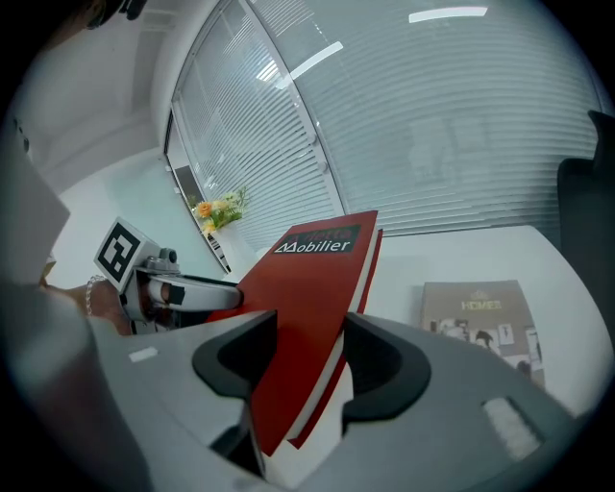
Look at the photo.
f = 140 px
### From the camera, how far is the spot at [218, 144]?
0.669 meters, roughly.

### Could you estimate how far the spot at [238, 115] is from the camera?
About 0.507 meters.

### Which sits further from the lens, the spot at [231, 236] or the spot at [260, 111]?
The spot at [260, 111].

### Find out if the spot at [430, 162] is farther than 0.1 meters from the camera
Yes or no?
yes

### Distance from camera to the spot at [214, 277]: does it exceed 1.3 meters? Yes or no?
yes

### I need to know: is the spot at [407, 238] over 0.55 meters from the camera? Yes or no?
no

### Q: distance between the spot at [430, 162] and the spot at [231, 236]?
Straight line: 0.577 meters.

